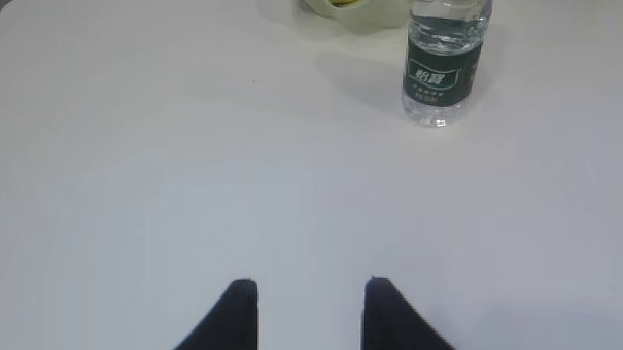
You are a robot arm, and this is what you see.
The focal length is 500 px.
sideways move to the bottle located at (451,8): Right: 10.4 cm
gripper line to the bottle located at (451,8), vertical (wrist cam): Up: 6.1 cm
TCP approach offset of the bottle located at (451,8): 28.8 cm
